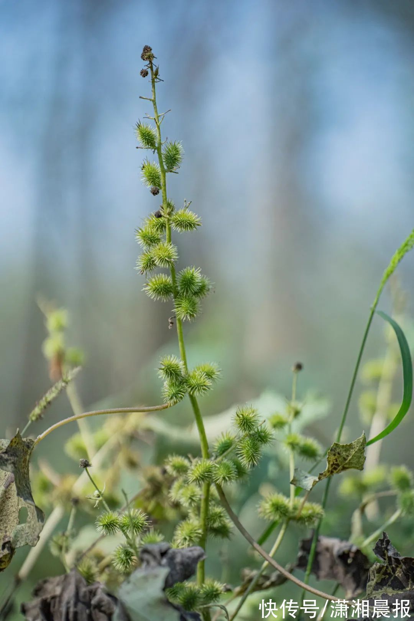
Prompt: Estimate the distance from the camera to the side branch at (100, 413).
Response: ~0.397 metres

Prompt: What distance separates the cluster of green burs at (197, 385) from the camera?
Response: ~0.395 metres

Prompt: Tell me how far into the scene the green stem at (179, 330) sits, measured from the camera.
Response: ~0.398 metres

Prompt: Straight-line distance, the dried leaf at (335, 462) to the side branch at (100, 413)?
Response: ~0.120 metres

Prompt: Can you see whether the dried leaf at (335, 462) or the spot at (77, 446) is farther from the camera?
Response: the spot at (77, 446)

Prompt: I'd like to know how much farther the spot at (68, 355) is than the spot at (14, 477) from where the camera is.
Response: ~0.207 metres

